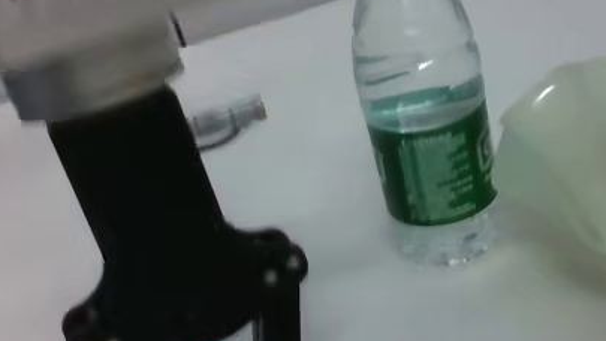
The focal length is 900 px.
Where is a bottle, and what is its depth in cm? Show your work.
Pixel: (419, 80)
Edges: (358, 90), (479, 71)
Apparent size = sqrt((479 - 358)^2 + (90 - 71)^2) = 122 px
True size: about 5.7 cm
Distance = focal length * true size / apparent size = 900 * 5.7 / 122 = 42.0 cm
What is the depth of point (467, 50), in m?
0.41
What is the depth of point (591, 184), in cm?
48.4
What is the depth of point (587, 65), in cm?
50.7
